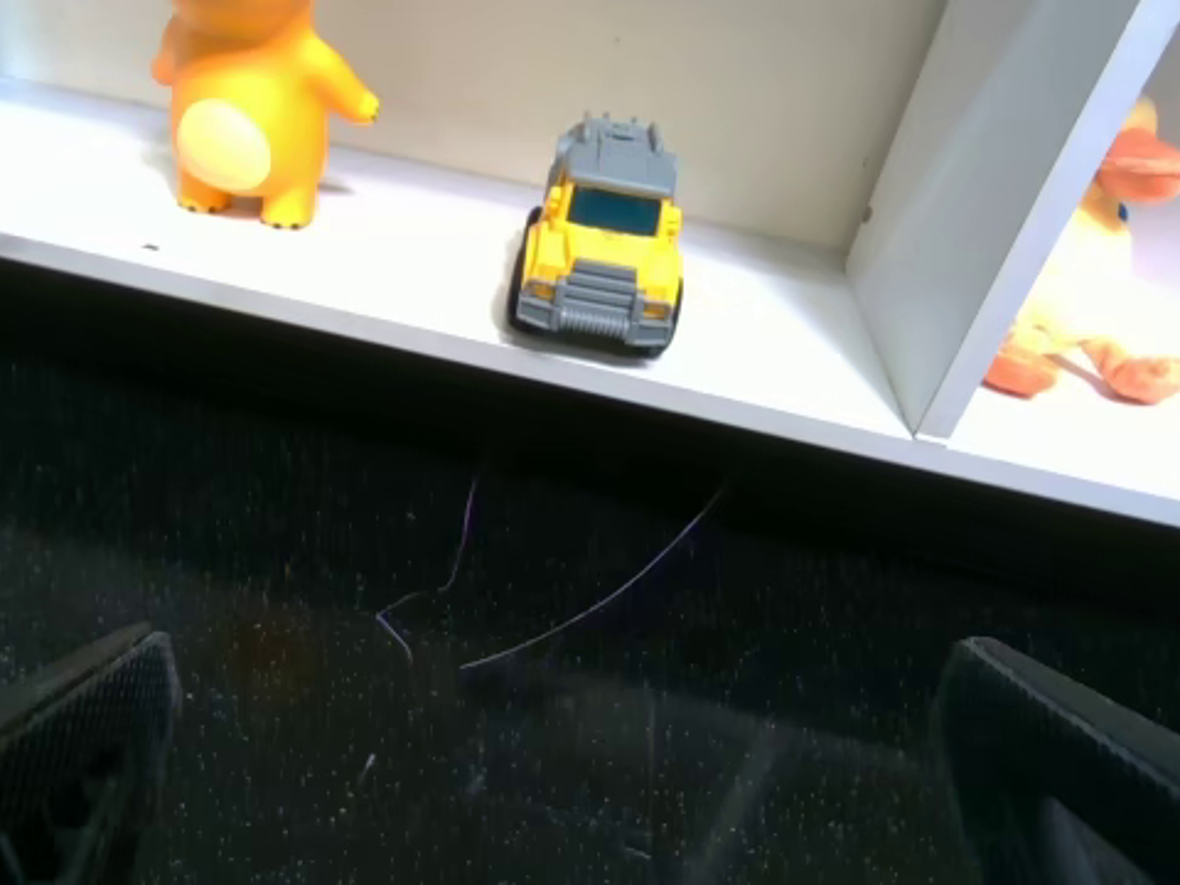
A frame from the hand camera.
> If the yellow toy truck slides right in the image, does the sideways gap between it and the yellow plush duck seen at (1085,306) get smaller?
yes
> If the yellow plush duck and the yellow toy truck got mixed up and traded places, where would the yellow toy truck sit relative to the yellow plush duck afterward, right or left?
right
